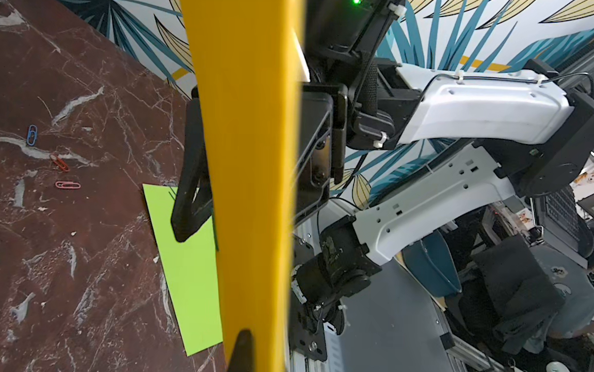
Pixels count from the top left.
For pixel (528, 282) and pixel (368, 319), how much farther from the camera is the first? 1722 millimeters
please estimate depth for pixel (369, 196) 942 millimeters
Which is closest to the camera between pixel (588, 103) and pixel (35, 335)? pixel (35, 335)
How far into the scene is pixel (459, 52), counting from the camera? 699 millimeters
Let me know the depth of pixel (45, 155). 380 millimeters
